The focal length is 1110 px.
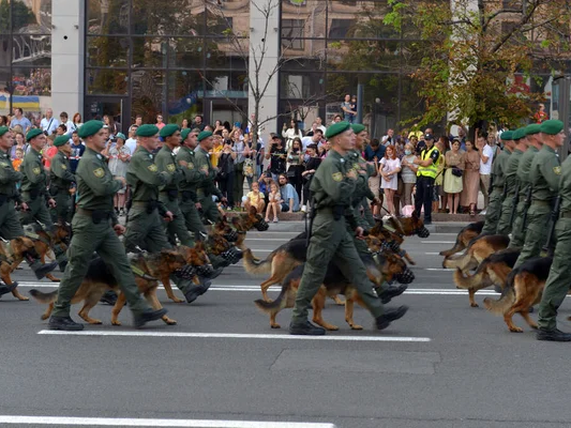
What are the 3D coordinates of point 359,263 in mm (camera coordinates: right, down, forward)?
(694, 468, 10383)

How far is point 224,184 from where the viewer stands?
24452 millimetres

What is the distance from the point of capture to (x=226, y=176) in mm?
24187

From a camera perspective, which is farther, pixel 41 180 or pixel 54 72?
pixel 54 72

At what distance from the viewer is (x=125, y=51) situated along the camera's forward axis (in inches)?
1311

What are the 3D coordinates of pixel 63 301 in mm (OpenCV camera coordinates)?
(-2124, 836, 10585)

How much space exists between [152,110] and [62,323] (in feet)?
75.3

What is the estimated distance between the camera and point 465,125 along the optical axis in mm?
27830

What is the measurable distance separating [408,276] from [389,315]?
4.14 ft

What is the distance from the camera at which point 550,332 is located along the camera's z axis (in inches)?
397

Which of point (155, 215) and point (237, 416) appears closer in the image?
point (237, 416)

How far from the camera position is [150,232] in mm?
12554

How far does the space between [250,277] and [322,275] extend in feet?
16.0

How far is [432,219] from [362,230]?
43.6 ft

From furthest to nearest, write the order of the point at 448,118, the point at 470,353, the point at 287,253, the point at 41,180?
the point at 448,118 > the point at 41,180 > the point at 287,253 > the point at 470,353

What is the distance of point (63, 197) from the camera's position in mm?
15467

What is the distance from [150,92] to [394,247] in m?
20.5

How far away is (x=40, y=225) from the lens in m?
15.0

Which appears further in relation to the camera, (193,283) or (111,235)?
(193,283)

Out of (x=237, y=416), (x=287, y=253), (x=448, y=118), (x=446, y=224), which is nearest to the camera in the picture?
(x=237, y=416)

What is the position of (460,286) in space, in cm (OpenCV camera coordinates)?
(185, 77, 1174)

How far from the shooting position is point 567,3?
2442 cm

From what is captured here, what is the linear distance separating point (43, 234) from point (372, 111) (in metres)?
18.7
